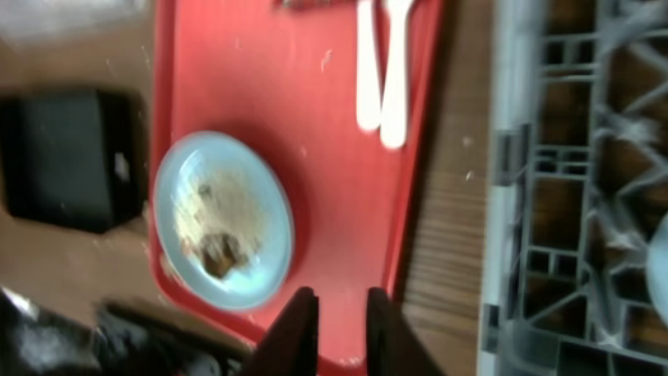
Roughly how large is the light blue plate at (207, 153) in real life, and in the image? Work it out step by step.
Real size ≈ 18.4 cm
Opposite edges: (183, 139), (264, 301)
Size in the image = √((264 - 183)² + (301 - 139)²) = 181 px
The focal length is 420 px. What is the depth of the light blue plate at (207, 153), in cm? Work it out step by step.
Depth = focal length · real size / size in the image = 420 · 18.4 / 181 = 42.7 cm
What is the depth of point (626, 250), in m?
0.261
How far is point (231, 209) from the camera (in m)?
0.423
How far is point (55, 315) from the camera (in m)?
0.654
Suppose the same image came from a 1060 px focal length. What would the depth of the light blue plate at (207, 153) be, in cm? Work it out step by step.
Depth = focal length · real size / size in the image = 1060 · 18.4 / 181 = 107.8 cm
